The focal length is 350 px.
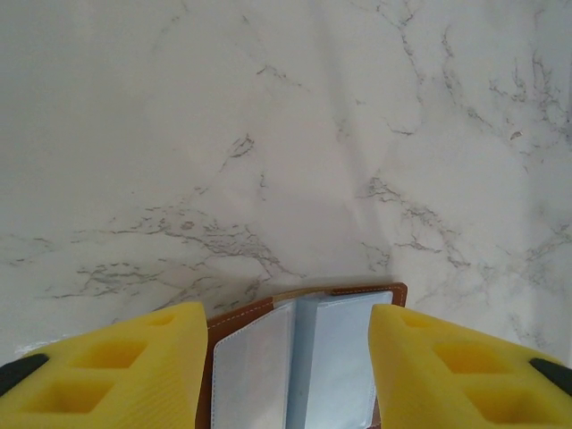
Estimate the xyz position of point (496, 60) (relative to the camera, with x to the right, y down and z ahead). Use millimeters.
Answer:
(149, -107, 243)

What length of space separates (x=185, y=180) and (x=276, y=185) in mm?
46

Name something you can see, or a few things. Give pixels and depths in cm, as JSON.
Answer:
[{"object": "marble counter", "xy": [268, 134], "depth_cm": 17.1}, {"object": "opened tan card holder", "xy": [304, 349], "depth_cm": 18.7}]

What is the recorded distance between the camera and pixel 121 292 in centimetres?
15.0

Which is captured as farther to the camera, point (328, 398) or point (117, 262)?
point (328, 398)

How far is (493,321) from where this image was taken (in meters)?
0.297

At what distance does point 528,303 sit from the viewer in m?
0.321

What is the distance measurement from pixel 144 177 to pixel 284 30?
0.095m

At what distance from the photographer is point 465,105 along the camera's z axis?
9.25 inches

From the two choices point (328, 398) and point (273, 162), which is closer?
point (273, 162)

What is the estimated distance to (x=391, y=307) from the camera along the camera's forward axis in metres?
0.087

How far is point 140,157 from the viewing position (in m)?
0.145

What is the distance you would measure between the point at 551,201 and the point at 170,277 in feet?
1.088

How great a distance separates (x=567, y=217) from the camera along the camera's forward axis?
330mm

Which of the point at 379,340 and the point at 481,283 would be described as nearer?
the point at 379,340

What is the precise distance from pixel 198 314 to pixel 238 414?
93 millimetres

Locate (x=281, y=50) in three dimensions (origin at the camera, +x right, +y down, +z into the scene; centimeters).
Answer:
(-0.2, -7.8, 16.7)

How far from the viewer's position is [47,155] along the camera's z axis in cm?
13.0
